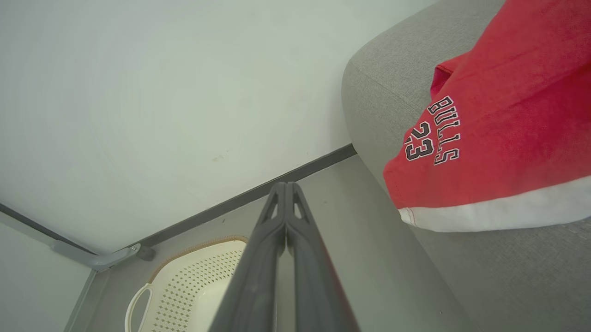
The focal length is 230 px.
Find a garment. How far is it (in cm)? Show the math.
Pixel: (487, 172)
Edges: (487, 26), (487, 229)
Size in the image = 229 − 26 = 203 px
Actual size ≈ 16.4 cm
Distance from the camera = focal length × actual size / size in the image = 230 × 16.4 / 203 = 18.6 cm
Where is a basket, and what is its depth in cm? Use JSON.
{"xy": [185, 286], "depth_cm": 61.2}
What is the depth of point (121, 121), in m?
0.57
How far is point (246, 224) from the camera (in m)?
0.76
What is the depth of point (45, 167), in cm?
62.0
